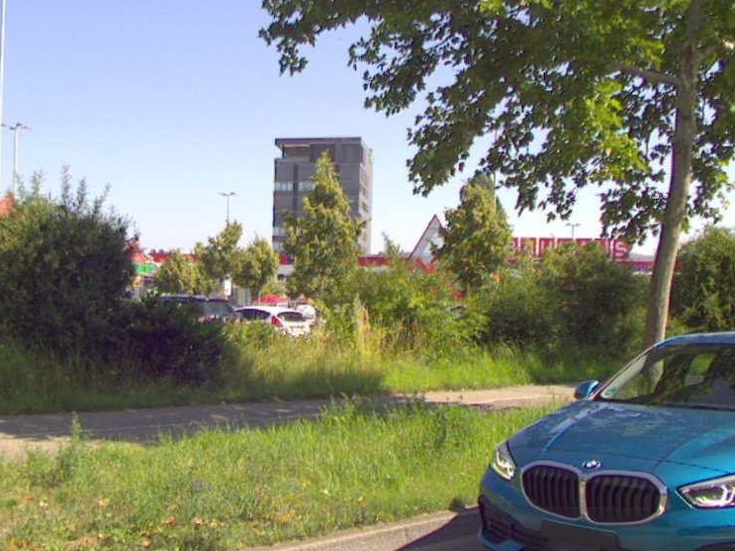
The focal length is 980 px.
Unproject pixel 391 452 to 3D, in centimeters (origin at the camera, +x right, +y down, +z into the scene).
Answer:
(17, 140, 812)

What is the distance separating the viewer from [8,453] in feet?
27.5

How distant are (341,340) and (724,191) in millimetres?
8413

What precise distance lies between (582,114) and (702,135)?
6.14 meters

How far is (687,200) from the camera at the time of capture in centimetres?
1620

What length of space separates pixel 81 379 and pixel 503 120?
301 inches

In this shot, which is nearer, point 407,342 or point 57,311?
point 57,311

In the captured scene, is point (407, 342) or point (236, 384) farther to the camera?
point (407, 342)

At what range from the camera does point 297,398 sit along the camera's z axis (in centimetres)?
1689

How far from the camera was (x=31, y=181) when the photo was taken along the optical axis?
16108 mm

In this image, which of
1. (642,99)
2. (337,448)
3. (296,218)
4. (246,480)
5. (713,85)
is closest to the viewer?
(246,480)

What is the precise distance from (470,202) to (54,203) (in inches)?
885

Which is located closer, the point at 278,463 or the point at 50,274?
the point at 278,463

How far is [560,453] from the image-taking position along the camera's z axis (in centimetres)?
559

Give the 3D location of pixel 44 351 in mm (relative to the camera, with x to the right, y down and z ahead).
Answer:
(-5291, 1183, 15458)

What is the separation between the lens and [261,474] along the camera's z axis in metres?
7.76

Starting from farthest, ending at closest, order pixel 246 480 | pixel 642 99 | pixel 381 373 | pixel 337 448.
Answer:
pixel 381 373
pixel 642 99
pixel 337 448
pixel 246 480

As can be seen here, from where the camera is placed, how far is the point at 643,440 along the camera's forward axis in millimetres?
5418

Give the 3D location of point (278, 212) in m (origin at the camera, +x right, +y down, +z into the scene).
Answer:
(-2.93, -1.95, 31.67)

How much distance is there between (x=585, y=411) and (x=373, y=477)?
2383 millimetres

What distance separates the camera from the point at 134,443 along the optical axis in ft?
32.7

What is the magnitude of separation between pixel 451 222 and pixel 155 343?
2180 cm

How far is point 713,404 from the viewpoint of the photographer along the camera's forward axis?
6.09 meters
